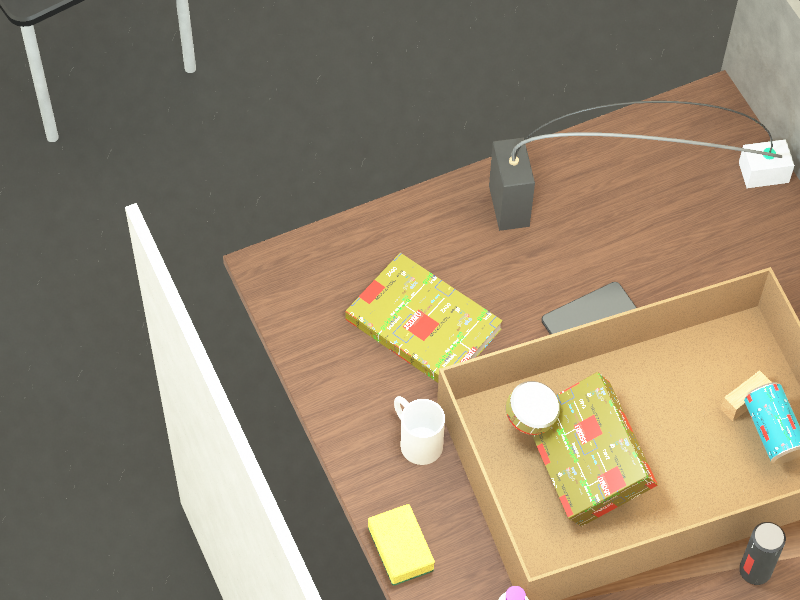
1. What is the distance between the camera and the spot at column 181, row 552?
4.21 m
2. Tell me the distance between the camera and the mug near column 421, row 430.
3.35 m
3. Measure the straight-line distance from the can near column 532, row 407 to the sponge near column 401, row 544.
0.31 m
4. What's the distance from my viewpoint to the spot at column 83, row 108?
4.81 m
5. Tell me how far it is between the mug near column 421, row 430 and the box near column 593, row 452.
0.30 m
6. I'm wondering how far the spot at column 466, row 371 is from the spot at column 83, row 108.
1.83 m
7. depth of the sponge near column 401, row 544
3.21 m
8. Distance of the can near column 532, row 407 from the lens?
3.24 m
